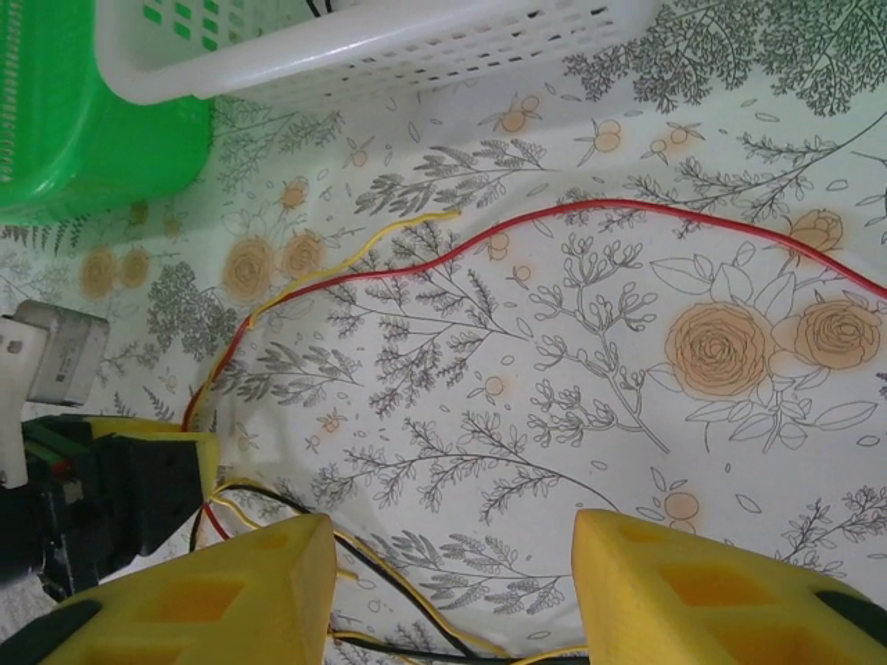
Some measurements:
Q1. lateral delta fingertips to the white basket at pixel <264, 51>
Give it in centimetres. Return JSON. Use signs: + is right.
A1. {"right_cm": -6.6}

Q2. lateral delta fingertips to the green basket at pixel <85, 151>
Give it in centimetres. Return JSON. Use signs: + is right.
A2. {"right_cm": -17.4}

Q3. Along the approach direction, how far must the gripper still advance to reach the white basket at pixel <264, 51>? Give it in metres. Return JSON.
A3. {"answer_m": 0.148}

